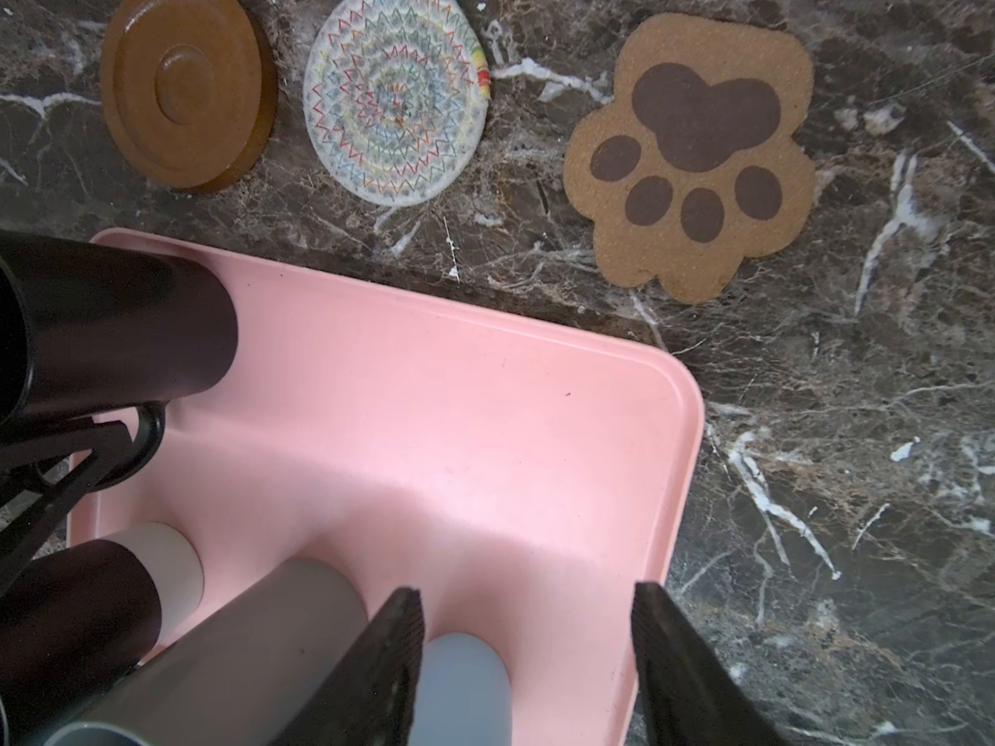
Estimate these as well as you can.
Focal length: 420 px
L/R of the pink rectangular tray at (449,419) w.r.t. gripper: Left.
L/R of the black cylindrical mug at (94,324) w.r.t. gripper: Left.
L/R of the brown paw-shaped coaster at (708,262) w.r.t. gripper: Right.
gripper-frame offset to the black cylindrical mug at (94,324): 0.193 m to the left, 0.023 m up, 0.110 m forward.
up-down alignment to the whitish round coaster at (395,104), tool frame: 0.107 m up.
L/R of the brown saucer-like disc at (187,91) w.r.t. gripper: Left.
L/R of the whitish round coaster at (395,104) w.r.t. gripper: Left.
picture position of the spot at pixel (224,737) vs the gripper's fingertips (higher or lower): Lower.
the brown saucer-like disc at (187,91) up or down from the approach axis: Up.
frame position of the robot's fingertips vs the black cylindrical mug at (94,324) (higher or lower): Lower.
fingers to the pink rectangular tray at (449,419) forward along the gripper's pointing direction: 0.141 m.
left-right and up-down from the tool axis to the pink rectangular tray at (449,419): 0.046 m to the left, 0.043 m down.
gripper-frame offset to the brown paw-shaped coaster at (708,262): 0.087 m to the right, 0.040 m up, 0.144 m forward.
